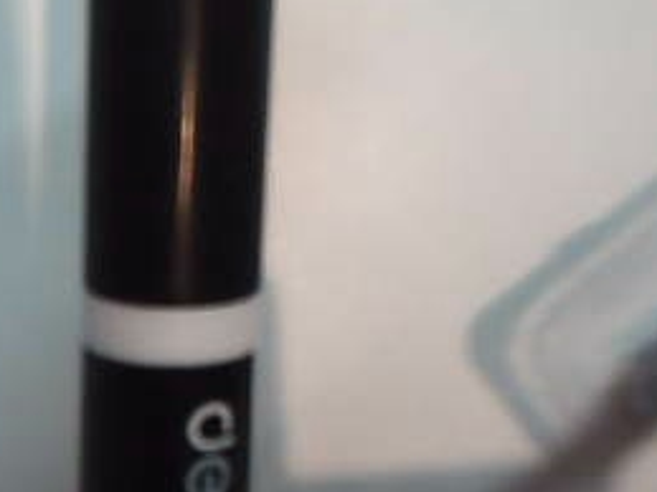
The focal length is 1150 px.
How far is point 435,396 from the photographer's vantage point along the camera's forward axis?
14.1 centimetres

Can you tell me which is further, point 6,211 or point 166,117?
point 6,211

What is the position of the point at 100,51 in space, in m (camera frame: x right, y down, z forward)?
(-0.017, -0.014, 0.083)

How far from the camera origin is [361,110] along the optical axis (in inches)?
5.14

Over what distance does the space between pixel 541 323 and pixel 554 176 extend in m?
0.018

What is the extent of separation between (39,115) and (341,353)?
4.5 centimetres

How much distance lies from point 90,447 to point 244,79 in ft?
0.099

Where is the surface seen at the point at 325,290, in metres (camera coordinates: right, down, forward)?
(0.000, 0.005, 0.136)

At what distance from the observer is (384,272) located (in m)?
0.137

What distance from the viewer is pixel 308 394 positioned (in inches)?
5.46

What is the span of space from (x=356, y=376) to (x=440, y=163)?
27 mm

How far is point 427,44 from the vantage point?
0.130 m

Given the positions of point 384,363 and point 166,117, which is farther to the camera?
point 384,363

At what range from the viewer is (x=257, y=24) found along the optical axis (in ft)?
0.277

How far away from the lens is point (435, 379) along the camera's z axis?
0.141 meters

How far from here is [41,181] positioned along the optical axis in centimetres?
12.6

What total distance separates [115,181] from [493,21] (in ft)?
0.205

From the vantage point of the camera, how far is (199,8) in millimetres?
81

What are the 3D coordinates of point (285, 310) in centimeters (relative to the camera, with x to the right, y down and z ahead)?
(-0.5, 0.8, 13.5)
